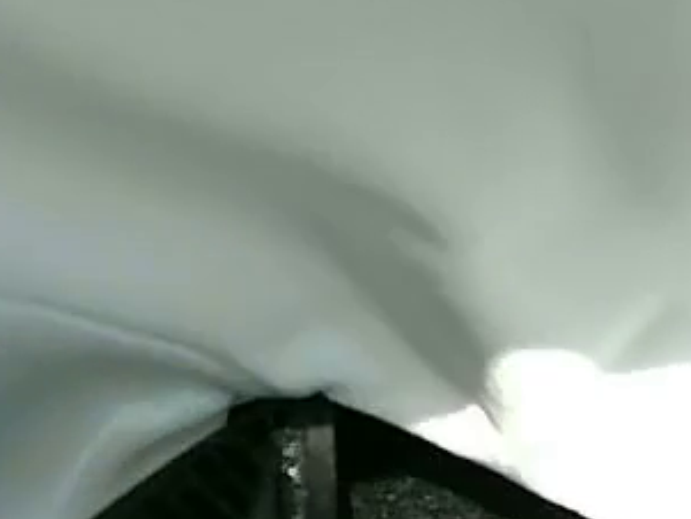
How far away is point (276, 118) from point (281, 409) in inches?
1.62

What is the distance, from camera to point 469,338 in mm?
151

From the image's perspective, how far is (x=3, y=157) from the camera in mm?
150

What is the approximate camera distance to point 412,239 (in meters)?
0.15

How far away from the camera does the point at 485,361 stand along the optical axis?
151 mm

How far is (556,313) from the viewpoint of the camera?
150mm

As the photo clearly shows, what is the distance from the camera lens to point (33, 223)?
14.9 cm

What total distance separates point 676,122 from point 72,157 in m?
0.09

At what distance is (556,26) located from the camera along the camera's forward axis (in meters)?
0.15

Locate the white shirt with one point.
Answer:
(327,51)

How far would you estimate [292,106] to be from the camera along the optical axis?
0.15 meters

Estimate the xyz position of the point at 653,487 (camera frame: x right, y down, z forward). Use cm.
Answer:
(4.4, 3.3, 14.9)

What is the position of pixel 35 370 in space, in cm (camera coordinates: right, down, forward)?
(-4.4, 1.6, 15.1)

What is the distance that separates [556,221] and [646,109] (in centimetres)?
2.1
